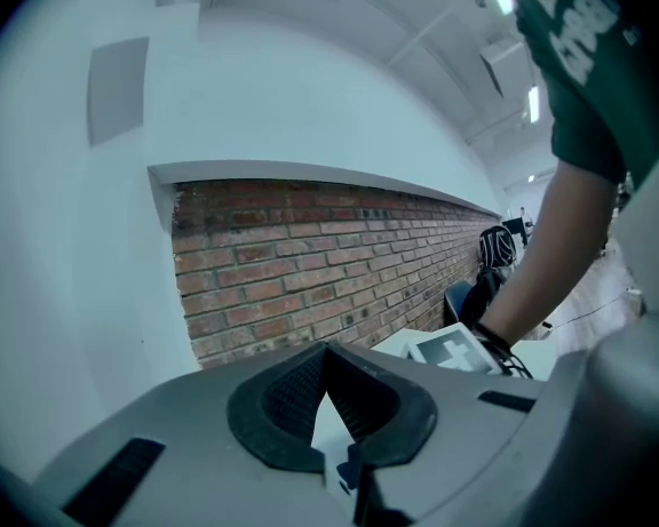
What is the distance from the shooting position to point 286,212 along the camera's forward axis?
0.59m

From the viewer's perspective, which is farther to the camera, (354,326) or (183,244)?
(354,326)

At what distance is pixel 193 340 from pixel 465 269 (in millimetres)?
1824

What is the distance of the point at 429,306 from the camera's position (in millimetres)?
934

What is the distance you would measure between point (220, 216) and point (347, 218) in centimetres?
48.5

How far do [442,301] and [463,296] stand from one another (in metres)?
0.16

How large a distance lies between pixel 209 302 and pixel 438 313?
3.874 feet

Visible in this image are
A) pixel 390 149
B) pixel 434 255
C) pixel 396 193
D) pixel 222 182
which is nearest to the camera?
pixel 222 182

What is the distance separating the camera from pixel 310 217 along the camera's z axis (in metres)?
0.63

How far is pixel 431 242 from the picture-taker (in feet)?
3.46

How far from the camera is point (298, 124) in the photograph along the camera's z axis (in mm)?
480

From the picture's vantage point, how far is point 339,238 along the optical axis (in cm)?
68.1

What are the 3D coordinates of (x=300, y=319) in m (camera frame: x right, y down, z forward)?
(-0.095, 0.186, 0.552)

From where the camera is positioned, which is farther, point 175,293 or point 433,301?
point 433,301

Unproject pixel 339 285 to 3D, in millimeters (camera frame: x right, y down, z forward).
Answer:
(37, 82, 647)

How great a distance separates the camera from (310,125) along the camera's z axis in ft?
1.66

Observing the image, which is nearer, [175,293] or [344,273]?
[175,293]

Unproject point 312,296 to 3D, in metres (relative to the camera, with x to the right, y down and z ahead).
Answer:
(-0.056, 0.114, 0.587)

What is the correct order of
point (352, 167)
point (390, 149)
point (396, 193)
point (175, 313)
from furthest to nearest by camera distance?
point (396, 193), point (390, 149), point (352, 167), point (175, 313)

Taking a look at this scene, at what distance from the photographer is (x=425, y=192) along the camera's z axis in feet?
3.15

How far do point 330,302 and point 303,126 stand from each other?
62.6 centimetres

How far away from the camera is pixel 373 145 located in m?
0.66

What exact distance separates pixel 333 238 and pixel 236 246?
35.4 cm
